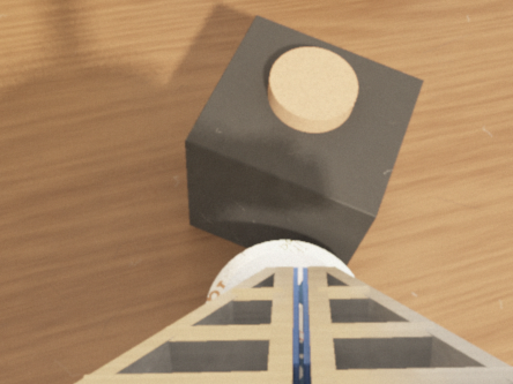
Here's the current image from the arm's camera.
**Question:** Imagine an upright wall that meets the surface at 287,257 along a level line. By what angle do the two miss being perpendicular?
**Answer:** 84°

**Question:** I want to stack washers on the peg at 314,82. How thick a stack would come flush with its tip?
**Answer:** 0.8 cm

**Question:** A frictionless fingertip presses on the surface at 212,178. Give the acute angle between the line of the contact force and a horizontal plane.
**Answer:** 0°

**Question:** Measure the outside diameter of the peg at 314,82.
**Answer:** 2.9 cm

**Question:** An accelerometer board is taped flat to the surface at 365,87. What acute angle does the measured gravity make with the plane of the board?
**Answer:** 90°

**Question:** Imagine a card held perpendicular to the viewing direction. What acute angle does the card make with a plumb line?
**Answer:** 64°

